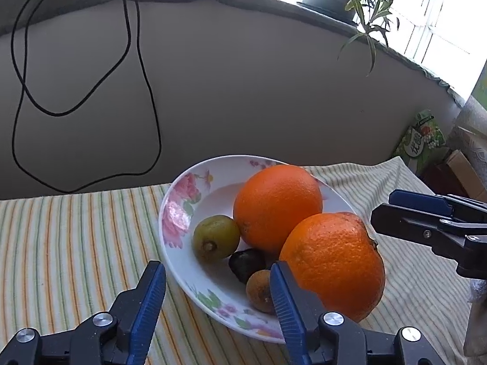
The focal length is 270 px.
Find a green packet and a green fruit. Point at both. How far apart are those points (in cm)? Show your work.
Green packet: pixel (422, 138), depth ≈ 64.9 cm
Green fruit: pixel (216, 238), depth ≈ 18.0 cm
Difference in the image plane ≈ 66.5 cm
Depth difference = 64.9 - 18.0 = 46.9 cm
Total distance = √(difference in the image plane² + depth difference²) = √(66.5² + 46.9²) = 81.4 cm
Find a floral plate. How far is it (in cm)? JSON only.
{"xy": [219, 187], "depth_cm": 24.1}
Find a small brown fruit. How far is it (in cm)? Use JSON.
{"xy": [259, 293], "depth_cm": 16.1}
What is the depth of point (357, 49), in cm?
44.5
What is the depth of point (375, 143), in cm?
69.3
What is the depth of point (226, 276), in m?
0.188
